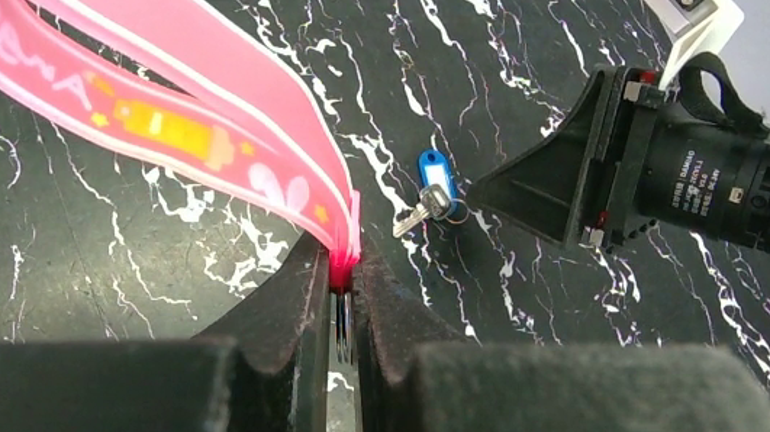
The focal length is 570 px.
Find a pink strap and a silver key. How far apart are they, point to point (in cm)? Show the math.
Pink strap: pixel (247, 132), depth ~ 10.4 cm
Silver key: pixel (434, 205), depth ~ 39.8 cm
Difference across the image ~ 8.5 cm
Depth difference = 39.8 - 10.4 = 29.4 cm
Straight-line distance = sqrt(difference across the image**2 + depth difference**2) = sqrt(8.5**2 + 29.4**2) = 30.6 cm
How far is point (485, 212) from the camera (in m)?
0.418
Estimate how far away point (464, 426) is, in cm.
3.4
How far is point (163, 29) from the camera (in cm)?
9.0
